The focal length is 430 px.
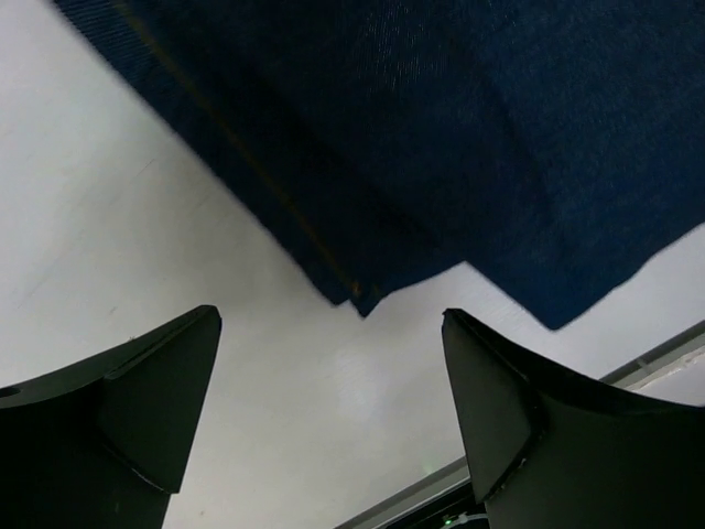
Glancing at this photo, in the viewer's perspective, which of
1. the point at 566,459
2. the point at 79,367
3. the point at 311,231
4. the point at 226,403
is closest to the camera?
the point at 566,459

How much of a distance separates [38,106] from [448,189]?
0.137m

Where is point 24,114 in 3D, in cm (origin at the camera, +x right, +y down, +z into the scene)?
(-9.9, -4.8, 13.2)

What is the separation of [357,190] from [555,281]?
0.329 ft

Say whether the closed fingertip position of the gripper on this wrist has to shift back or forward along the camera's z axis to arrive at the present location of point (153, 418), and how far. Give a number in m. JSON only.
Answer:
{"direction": "back", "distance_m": 0.048}

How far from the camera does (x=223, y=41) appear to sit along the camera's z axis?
12.0cm

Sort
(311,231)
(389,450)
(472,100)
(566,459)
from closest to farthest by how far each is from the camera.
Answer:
(566,459), (472,100), (311,231), (389,450)

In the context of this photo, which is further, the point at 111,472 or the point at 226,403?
the point at 226,403

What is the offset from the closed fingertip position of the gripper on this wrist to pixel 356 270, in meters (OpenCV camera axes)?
(0.011, -0.016, 0.040)

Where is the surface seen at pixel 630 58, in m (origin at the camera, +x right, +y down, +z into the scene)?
(0.096, -0.070, 0.143)

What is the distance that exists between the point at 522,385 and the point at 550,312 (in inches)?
5.51

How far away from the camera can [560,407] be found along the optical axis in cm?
6.7

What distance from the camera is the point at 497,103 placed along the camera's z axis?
0.143 meters

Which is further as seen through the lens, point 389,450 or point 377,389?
point 389,450

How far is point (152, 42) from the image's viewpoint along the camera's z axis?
119 mm

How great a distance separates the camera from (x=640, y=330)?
0.286 m

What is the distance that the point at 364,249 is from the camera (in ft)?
0.601

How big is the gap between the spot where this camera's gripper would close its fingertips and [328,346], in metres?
0.086

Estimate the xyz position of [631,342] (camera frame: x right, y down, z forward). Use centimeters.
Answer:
(19.7, 5.0, 29.3)

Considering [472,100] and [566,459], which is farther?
[472,100]

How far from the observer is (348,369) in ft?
0.816

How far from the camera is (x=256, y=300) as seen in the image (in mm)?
200

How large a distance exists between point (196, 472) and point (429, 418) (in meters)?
0.163

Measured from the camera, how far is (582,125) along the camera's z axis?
0.153 meters

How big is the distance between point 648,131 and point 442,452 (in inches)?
10.74

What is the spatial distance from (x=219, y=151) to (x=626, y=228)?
0.539 feet

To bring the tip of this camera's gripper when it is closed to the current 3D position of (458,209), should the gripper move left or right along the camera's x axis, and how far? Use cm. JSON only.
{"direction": "right", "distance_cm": 4.9}
